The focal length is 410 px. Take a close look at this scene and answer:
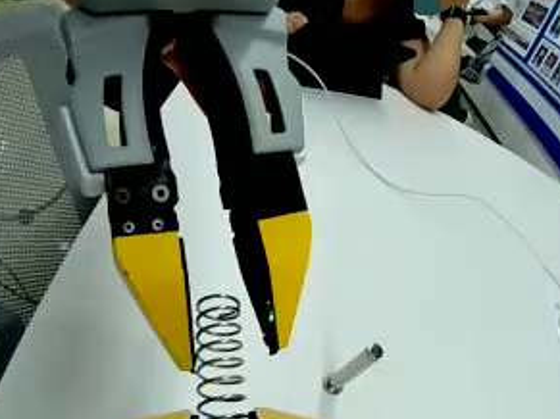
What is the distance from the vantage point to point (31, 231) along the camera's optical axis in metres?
0.277

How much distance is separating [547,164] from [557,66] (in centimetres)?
85.8

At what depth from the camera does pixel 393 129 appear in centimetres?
64.5

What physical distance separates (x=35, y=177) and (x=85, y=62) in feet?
0.664

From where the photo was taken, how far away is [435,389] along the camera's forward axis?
1.007 feet

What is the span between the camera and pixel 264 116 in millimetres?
141

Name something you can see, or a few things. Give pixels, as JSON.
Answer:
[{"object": "spring", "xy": [220, 377]}]

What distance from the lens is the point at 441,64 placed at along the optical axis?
29.02 inches

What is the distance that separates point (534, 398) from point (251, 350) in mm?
322

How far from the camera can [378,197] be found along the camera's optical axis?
1.568 ft

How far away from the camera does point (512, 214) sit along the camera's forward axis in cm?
61.6

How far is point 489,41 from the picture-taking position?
2.231 m

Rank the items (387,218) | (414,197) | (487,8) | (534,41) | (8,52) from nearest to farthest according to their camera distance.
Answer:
(8,52) < (387,218) < (414,197) < (487,8) < (534,41)

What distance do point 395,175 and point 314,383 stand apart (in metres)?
0.338

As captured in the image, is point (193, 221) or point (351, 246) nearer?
point (193, 221)

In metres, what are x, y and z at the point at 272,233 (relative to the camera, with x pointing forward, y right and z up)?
(0.138, -0.003, -0.008)

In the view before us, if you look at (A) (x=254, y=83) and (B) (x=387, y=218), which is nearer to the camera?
(A) (x=254, y=83)

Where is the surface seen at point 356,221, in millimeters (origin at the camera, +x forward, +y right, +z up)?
(427, 82, -13)
